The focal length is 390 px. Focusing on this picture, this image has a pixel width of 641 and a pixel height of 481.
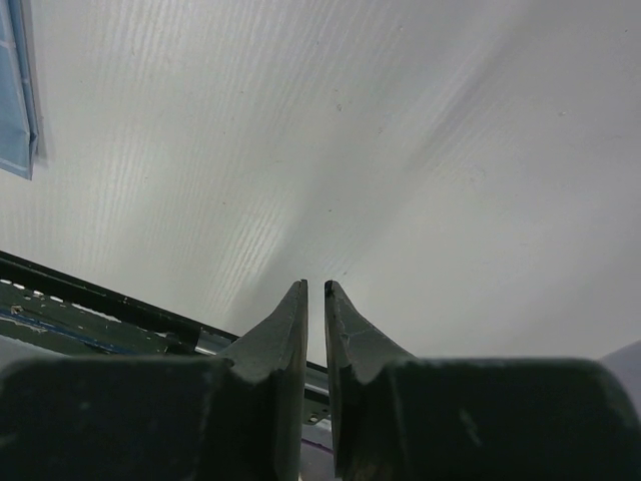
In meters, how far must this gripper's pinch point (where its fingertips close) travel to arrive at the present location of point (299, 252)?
0.14

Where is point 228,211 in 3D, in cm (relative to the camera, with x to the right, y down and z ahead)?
(-6.2, -2.0, 26.7)

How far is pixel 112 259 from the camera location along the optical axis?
319 millimetres

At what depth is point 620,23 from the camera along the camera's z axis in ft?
0.54

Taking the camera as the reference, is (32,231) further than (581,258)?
Yes

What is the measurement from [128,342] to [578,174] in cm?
42.0

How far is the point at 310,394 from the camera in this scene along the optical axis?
1.458 ft

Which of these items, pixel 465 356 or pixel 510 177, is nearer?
pixel 510 177

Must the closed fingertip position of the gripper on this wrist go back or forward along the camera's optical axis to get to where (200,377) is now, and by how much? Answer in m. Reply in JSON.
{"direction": "back", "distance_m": 0.114}

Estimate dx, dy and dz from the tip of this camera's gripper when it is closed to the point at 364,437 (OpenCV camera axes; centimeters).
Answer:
(0.8, 1.2, -9.3)

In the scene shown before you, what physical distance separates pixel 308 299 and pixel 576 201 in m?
0.20

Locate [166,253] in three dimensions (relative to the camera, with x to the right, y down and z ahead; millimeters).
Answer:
(-120, 9, 305)

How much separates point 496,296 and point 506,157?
0.402 ft

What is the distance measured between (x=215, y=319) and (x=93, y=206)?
0.473ft

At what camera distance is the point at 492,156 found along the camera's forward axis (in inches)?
8.44

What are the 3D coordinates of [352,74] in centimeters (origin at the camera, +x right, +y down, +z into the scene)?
(1.6, -8.3, 19.3)

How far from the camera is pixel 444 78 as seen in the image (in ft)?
0.62

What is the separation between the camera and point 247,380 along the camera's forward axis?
0.04m

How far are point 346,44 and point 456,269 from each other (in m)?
0.17

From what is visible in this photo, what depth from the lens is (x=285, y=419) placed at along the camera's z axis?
0.08m

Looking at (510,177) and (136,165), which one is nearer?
(510,177)

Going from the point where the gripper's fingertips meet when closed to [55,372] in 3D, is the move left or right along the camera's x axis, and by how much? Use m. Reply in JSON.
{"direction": "left", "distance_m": 0.021}

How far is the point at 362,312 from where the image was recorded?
0.33 m

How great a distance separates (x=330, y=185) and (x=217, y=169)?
0.07 metres

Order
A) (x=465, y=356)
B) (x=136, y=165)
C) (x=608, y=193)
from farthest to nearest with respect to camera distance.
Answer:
(x=465, y=356) > (x=136, y=165) > (x=608, y=193)

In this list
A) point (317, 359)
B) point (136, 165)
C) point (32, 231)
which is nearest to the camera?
point (136, 165)

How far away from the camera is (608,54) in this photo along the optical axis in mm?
173
